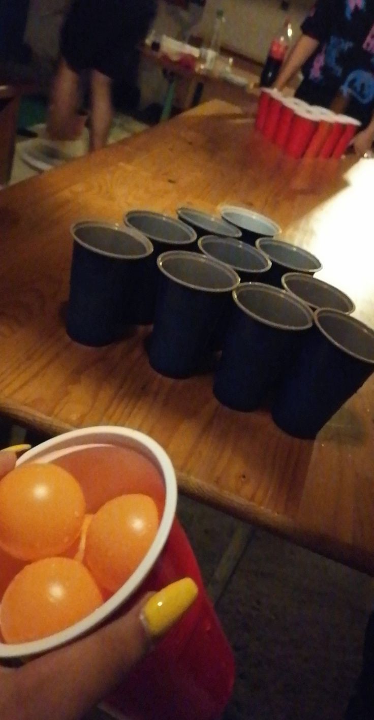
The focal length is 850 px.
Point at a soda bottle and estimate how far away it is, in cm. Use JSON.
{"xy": [276, 55], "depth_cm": 285.7}
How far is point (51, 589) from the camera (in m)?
0.757
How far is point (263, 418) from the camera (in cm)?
94.9
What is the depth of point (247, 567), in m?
1.591
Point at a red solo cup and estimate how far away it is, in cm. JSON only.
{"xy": [301, 132], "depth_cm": 183.5}
